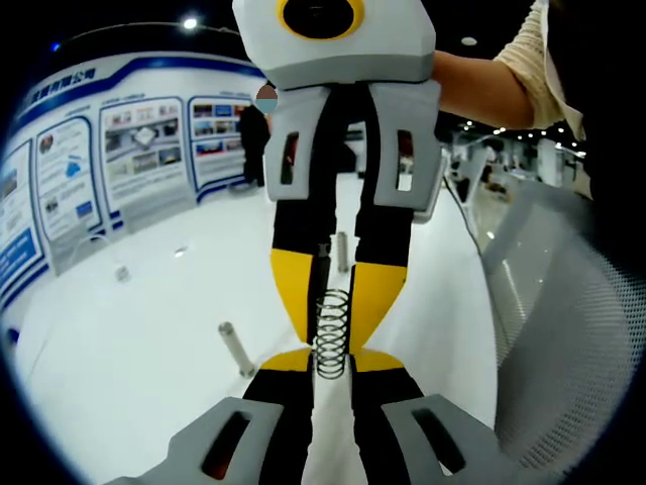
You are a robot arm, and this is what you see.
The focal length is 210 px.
Query: Report the depth value at pixel (388, 178).
Result: approximately 3.0 inches
Query: how far is pixel (493, 178) from the small steel spring at (330, 338) in real life
Result: approximately 193.9 inches
Query: Which is nearer to us in this shot, pixel (318, 64) or the small steel spring at (330, 338)?
Result: pixel (318, 64)
Query: What's the depth of pixel (188, 150) in this frame?
Result: approximately 67.7 inches
